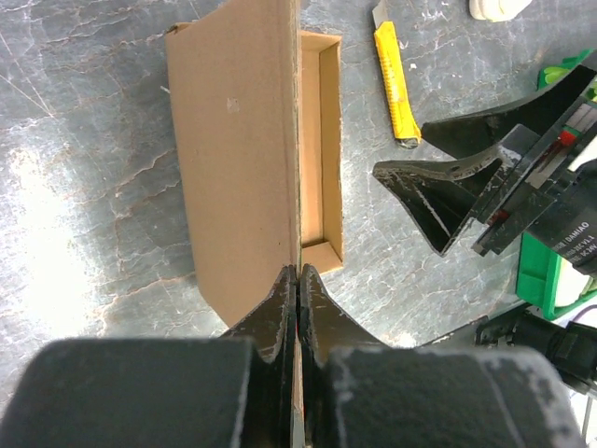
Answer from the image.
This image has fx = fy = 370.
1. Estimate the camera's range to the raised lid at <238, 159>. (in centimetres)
Somewhere near 17.6 centimetres.
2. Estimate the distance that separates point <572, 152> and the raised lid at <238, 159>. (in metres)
~0.149 metres
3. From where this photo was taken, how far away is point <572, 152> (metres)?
0.156 metres.
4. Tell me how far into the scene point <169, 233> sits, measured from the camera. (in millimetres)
About 297 millimetres from the camera.
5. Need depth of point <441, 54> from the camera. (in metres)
0.398 metres from the camera.
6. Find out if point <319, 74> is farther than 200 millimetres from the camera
yes
